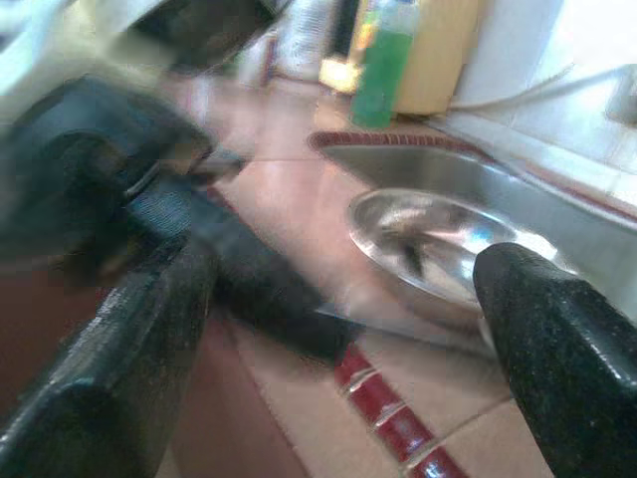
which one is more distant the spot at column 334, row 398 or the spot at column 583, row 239 the spot at column 583, row 239
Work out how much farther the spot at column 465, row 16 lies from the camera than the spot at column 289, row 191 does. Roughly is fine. 12 inches
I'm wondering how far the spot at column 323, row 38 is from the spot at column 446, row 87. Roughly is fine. 12 inches
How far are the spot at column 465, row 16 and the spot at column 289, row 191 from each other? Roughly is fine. 20 inches
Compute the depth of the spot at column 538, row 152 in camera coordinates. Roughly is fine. 25 inches
